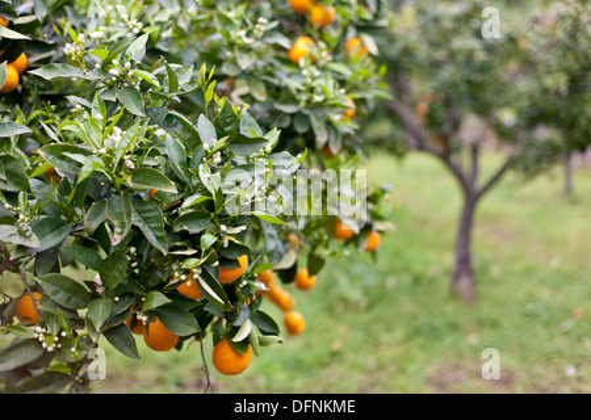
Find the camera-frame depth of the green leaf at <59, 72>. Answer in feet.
Approximately 4.5 feet.
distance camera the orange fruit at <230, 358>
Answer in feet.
Approximately 4.5 feet.
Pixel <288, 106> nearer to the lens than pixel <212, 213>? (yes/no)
No.
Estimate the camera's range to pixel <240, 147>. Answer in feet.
Approximately 4.5 feet.
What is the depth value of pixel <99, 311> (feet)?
Approximately 4.2 feet.
